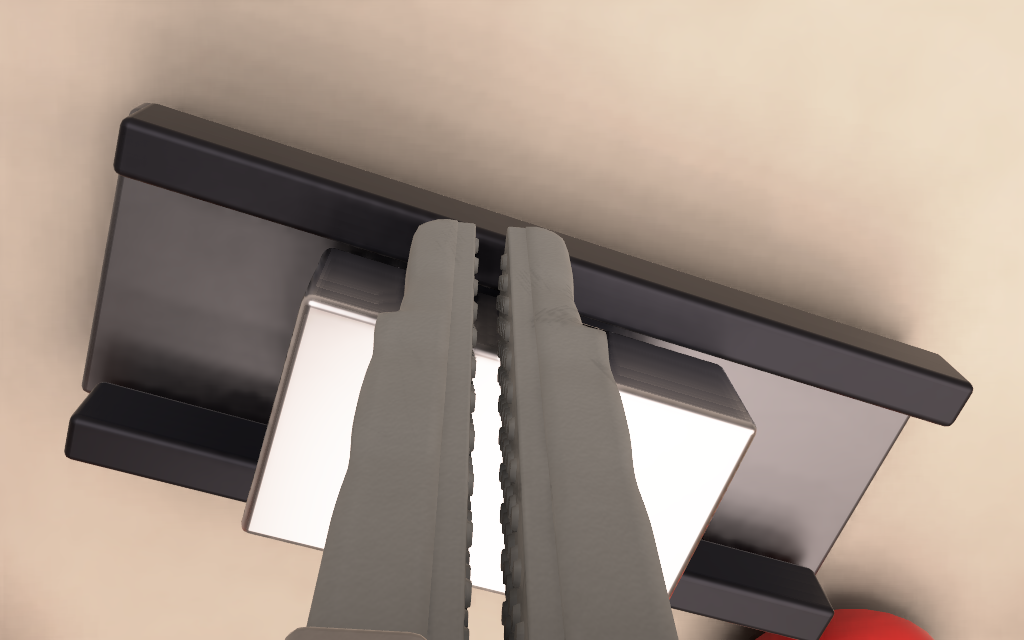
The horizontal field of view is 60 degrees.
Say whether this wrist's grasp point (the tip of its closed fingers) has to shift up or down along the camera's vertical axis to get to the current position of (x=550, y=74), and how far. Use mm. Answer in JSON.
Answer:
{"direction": "up", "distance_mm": 45}

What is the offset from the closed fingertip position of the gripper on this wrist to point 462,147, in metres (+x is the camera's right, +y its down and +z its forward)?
(-0.007, -0.030, 0.039)

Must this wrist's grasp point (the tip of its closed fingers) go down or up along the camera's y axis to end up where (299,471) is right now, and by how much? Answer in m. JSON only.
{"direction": "down", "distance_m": 0.040}

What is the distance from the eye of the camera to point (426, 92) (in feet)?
0.662

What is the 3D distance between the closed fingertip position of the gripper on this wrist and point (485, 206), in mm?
48

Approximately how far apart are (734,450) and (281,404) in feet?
0.285

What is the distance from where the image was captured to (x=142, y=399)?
205 mm

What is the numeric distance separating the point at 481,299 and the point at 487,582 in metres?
0.058

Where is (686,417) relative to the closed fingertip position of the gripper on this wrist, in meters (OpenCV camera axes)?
(0.038, 0.029, 0.000)

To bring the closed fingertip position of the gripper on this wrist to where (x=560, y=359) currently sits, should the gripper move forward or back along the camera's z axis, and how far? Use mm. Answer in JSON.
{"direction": "back", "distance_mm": 46}

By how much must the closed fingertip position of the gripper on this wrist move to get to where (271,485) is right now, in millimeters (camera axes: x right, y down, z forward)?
(-42, 42, 2)

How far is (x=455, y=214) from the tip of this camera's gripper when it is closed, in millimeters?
19

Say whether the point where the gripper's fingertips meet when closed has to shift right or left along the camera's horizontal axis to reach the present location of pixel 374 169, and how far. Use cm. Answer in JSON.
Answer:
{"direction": "left", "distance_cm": 2.8}

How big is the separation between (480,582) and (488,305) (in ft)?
0.187

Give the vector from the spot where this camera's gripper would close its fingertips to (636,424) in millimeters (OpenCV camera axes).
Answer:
(28, 31, 0)

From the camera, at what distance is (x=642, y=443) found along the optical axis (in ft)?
0.557

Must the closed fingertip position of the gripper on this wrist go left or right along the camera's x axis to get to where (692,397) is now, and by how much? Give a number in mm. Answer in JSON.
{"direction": "right", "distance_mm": 40}

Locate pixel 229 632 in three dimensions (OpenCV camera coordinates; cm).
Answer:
(-8.4, 9.3, 26.3)

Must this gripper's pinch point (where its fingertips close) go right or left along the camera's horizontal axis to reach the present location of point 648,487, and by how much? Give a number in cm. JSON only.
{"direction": "right", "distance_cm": 3.2}

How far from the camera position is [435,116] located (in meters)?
0.204
